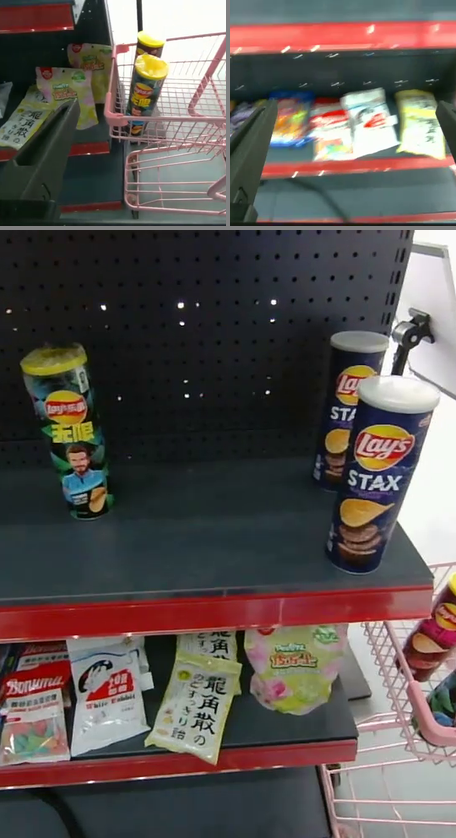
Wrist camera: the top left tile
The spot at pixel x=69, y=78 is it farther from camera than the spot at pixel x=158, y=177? no
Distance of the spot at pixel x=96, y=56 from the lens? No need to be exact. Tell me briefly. That's 71cm.
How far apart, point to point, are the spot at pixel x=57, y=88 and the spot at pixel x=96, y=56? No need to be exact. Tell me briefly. 17cm or so.
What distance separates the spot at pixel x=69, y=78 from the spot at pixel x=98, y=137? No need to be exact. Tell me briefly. Around 21cm, point to point.
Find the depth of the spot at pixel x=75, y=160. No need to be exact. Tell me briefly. About 109cm from the camera.
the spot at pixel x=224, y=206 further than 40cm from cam yes
